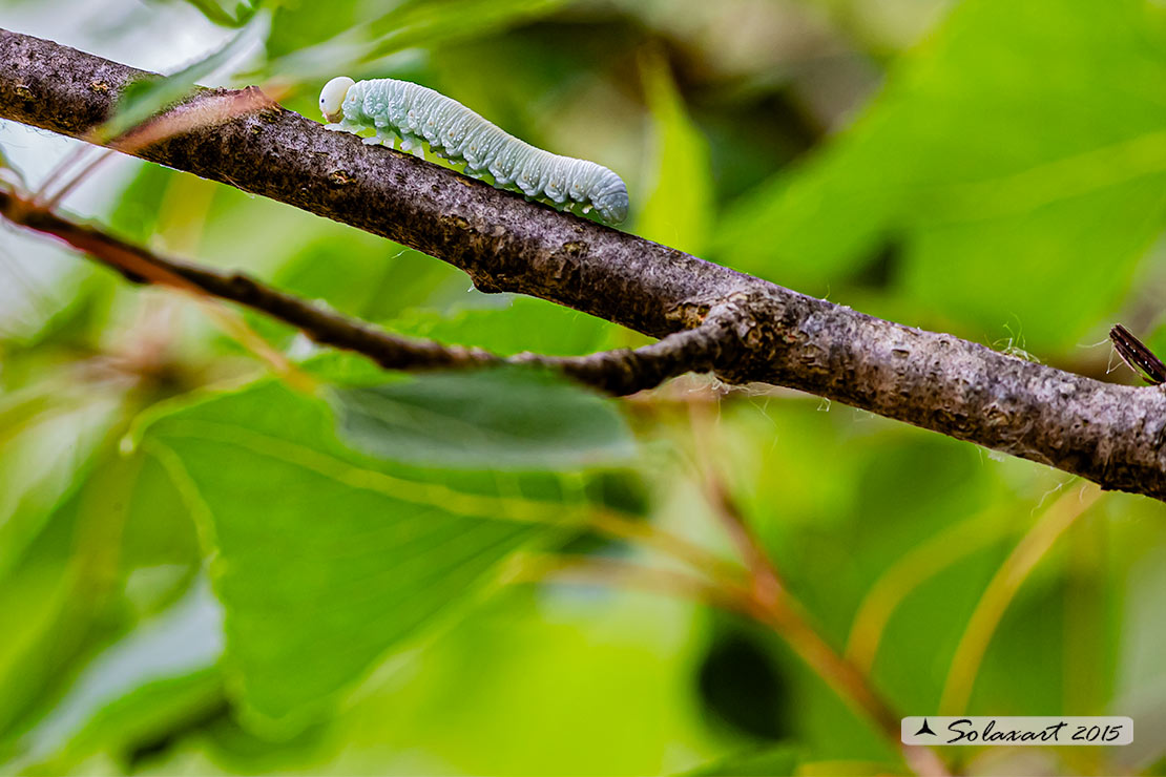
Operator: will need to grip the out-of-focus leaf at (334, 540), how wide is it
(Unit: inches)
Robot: Roughly 2.0 in.
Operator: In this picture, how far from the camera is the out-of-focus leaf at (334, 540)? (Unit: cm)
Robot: Roughly 16.9 cm.
